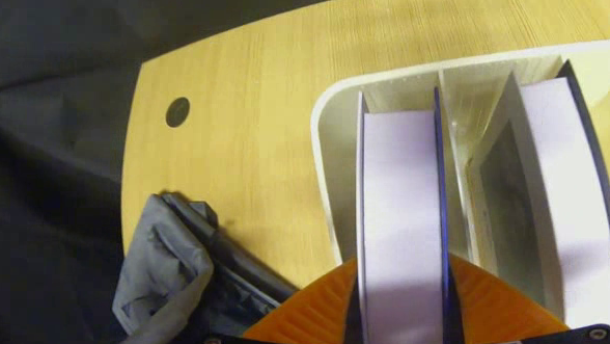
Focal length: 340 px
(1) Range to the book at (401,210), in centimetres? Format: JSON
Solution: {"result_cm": 12}
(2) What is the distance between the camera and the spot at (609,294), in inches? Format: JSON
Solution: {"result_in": 3}
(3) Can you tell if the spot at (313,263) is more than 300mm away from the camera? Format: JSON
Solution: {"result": true}
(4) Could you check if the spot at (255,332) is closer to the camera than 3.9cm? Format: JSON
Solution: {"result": false}
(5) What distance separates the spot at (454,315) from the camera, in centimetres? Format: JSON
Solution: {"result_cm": 9}
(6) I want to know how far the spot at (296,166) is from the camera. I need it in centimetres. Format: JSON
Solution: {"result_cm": 40}
